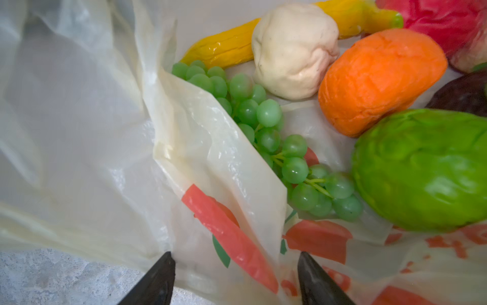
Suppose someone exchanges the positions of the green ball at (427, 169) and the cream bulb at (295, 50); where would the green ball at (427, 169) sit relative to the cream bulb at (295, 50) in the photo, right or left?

Left.

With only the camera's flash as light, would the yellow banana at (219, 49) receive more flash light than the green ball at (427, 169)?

No.

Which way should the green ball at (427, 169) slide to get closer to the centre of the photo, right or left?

Left.

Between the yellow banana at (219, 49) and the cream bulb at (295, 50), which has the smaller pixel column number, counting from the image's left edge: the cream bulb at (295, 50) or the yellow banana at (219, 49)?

The yellow banana.

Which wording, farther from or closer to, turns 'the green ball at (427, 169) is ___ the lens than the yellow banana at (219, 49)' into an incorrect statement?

Farther from.

